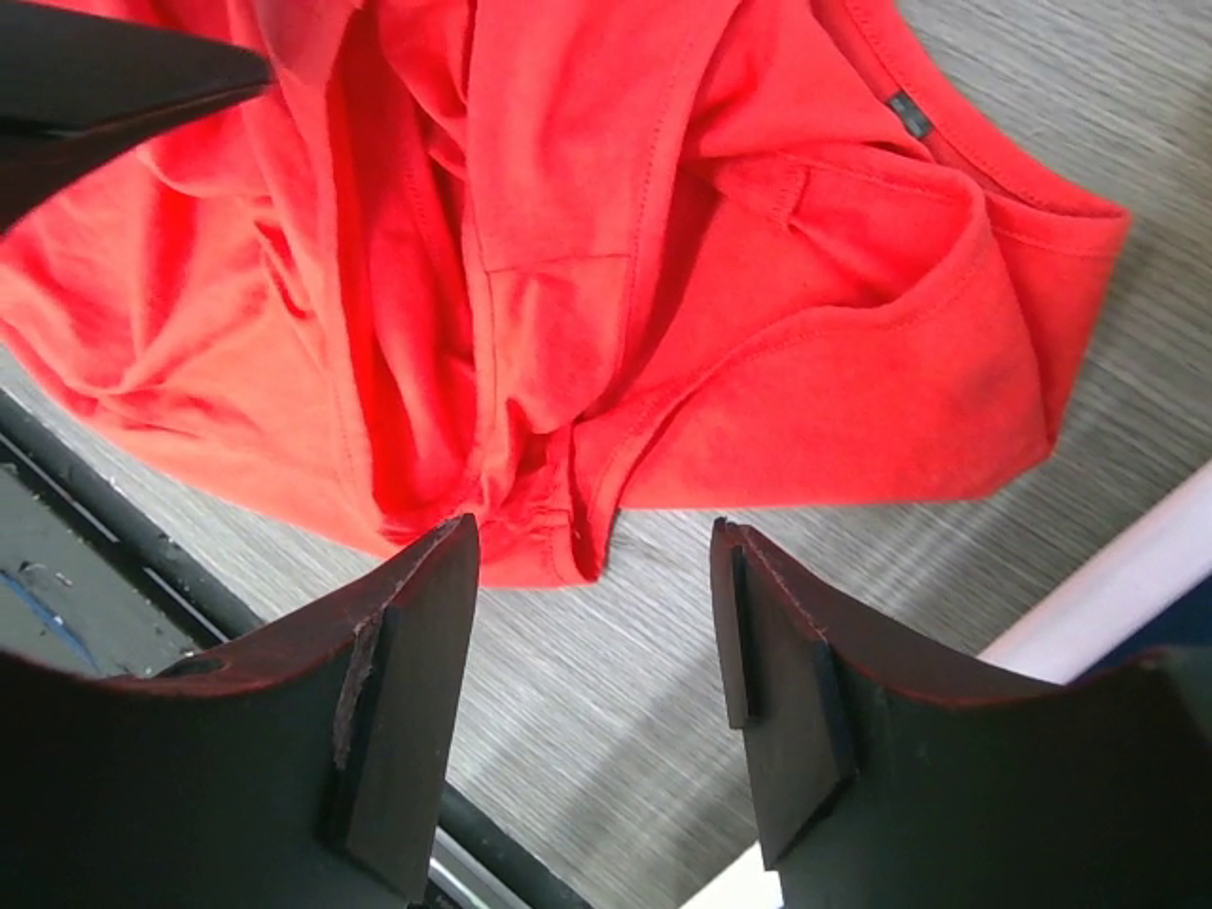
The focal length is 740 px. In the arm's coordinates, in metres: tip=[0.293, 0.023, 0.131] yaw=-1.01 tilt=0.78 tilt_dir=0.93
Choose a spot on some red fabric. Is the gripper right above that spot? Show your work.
Red fabric: at (536, 266)
Going straight down, the gripper lands at: (712, 457)
Offset right in the image: about -0.051 m
Offset up in the image: about 0.063 m
Image right, in the arm's axes = (cos(yaw), sin(yaw)) = (cos(-1.01), sin(-1.01)) = (0.532, -0.847)
Image up, in the arm's axes = (-sin(yaw), cos(yaw)) = (0.847, 0.532)
Move = offset right * image right + offset up * image up = -0.051 * (0.532, -0.847) + 0.063 * (0.847, 0.532) = (0.026, 0.077) m
New position = tip + move = (0.293, 0.023) + (0.026, 0.077) = (0.319, 0.100) m
Distance to move = sqrt(0.026^2 + 0.077^2) = 0.081 m
Lined up (within 0.02 m)? 0.081 >= 0.02, so no
